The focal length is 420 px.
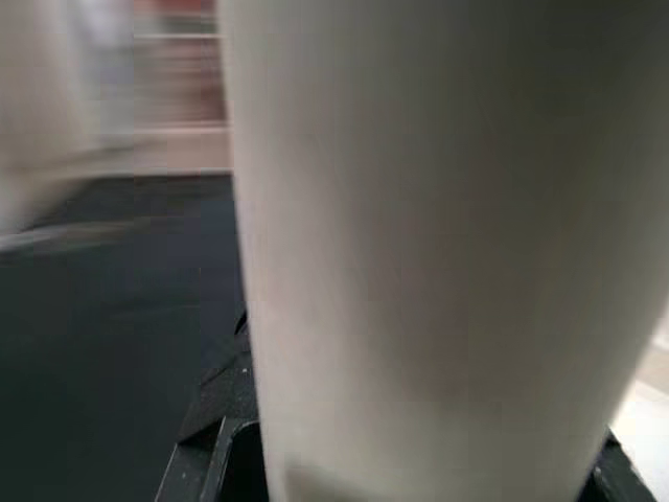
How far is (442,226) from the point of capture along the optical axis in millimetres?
61

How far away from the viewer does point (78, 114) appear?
864mm

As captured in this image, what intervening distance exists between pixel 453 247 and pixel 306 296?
2.4cm

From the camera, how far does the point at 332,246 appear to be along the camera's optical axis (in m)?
0.058

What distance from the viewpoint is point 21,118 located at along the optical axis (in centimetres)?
83.3

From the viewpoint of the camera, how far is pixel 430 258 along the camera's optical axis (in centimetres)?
6.2

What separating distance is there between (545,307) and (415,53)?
0.042 meters

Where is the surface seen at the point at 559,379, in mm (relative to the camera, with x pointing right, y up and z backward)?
(37, -22, -70)

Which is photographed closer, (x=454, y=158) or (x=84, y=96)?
(x=454, y=158)

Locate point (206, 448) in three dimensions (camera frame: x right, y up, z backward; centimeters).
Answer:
(-1.9, -2.9, -6.0)

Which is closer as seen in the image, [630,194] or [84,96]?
[630,194]

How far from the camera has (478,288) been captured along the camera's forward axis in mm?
64

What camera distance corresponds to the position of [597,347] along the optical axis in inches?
2.66

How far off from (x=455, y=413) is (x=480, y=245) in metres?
0.034

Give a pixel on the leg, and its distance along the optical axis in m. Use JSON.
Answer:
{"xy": [418, 230], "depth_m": 0.061}

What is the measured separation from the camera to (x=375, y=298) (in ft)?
0.209
